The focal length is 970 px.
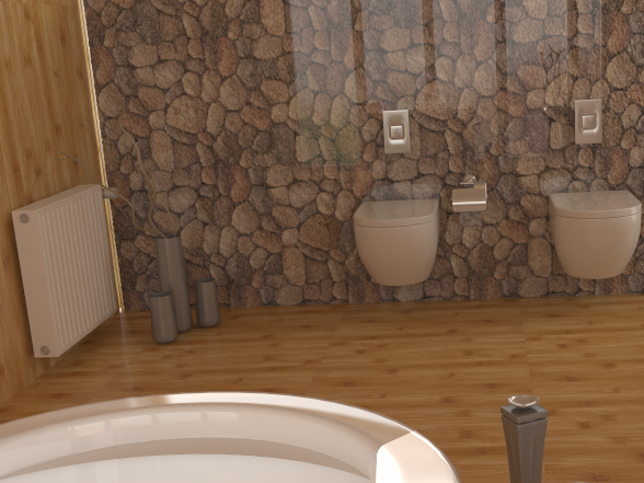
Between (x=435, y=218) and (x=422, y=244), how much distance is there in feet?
0.45

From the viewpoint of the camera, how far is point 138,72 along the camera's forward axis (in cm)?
470

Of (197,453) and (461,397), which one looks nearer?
(197,453)

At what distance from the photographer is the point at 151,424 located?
1.61m

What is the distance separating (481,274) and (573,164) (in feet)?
2.21

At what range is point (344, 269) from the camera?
4747 millimetres

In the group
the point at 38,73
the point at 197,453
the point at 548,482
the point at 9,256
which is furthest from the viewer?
the point at 38,73

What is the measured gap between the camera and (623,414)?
3.16 meters

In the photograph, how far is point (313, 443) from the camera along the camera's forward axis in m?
1.52

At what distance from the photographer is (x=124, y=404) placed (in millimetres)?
1639

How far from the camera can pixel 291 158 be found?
4672mm

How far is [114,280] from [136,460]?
134 inches

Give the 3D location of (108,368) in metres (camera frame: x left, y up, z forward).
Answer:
(0.89, -0.53, 4.09)

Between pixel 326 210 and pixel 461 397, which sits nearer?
pixel 461 397

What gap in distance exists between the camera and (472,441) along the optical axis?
304 cm

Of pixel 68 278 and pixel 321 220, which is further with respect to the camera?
pixel 321 220

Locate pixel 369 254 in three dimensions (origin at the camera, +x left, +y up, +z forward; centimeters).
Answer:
(-21, -6, 427)

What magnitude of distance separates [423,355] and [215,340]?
994 millimetres

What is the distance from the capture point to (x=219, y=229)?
4802mm

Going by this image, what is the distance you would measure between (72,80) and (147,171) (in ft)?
1.78

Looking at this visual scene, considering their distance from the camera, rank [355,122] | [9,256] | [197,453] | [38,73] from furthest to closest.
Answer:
[355,122] > [38,73] > [9,256] > [197,453]

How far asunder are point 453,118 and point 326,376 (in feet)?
4.76

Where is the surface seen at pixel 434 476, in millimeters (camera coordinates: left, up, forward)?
(-149, -313, 1270)
